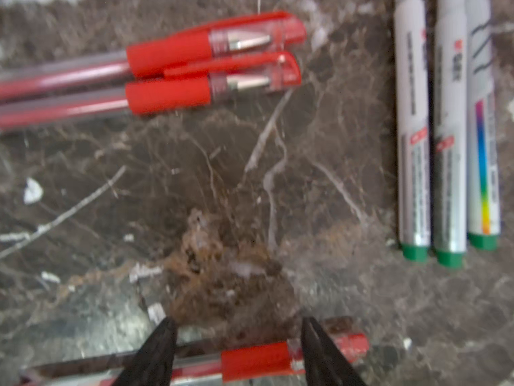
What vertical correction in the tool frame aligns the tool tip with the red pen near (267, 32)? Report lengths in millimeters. up: 97 mm
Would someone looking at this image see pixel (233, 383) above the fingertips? nope
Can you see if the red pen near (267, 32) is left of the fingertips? nope
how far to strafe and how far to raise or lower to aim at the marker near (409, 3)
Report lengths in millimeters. right: 70 mm and up: 107 mm
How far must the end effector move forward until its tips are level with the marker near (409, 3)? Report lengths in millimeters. 48 mm
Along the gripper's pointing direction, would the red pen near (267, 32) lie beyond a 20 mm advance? yep
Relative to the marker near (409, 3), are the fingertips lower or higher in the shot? lower
